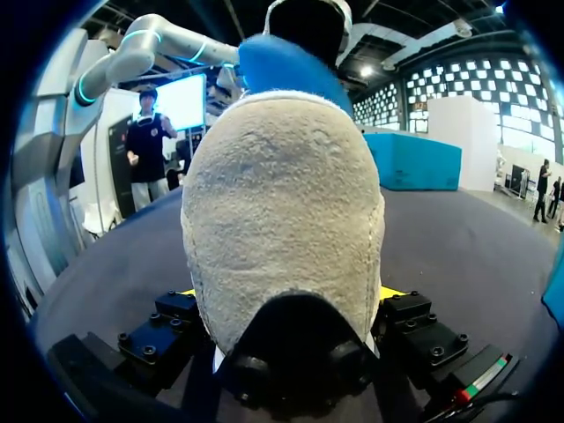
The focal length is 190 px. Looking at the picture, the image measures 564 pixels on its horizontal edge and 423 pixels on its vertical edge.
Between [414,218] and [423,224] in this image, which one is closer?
[423,224]

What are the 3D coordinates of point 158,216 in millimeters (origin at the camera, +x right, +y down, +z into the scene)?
(-282, 0, 309)

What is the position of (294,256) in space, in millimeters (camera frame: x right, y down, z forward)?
(0, 11, 50)

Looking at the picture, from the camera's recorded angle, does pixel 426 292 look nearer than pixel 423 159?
Yes

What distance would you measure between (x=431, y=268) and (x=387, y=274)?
0.052 metres

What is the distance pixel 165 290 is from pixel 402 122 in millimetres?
7146

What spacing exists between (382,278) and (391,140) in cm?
35.4

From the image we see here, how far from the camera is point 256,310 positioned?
0.162 ft

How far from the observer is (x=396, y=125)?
5251 mm

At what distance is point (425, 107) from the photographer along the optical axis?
4.087m

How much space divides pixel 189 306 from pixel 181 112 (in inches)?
89.98

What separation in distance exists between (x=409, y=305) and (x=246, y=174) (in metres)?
0.082

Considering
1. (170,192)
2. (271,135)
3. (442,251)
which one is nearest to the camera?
(271,135)

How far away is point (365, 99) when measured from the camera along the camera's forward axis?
583.0 centimetres

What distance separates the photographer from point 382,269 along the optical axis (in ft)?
0.505

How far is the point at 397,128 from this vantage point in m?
5.232

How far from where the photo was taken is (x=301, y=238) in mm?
50

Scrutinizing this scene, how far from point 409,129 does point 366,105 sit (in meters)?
2.019

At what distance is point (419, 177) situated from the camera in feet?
1.292

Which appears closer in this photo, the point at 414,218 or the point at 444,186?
the point at 414,218

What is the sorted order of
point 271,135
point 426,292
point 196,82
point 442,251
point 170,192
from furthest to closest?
point 196,82 → point 170,192 → point 442,251 → point 426,292 → point 271,135

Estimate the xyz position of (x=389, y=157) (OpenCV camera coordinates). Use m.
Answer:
(0.228, -0.141, 0.385)

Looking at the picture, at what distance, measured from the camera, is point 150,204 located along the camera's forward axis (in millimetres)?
396
